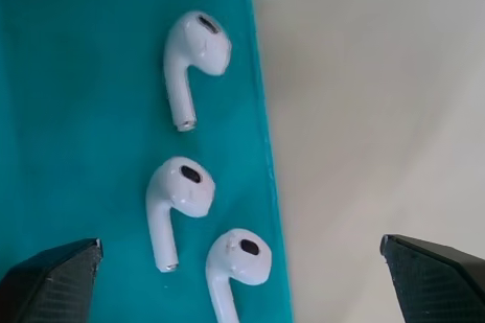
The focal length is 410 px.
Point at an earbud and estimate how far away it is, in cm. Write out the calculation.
Position in the image: (198, 43)
Edges: (169, 103), (214, 19)
Span in the image = √((214 - 169)² + (103 - 19)²) = 95 px
Actual span ≈ 2.9 cm
Distance from the camera = focal length · actual span / span in the image = 410 · 2.9 / 95 = 12.5 cm
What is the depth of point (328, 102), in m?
0.15
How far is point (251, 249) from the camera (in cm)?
13.5
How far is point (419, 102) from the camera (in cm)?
15.6
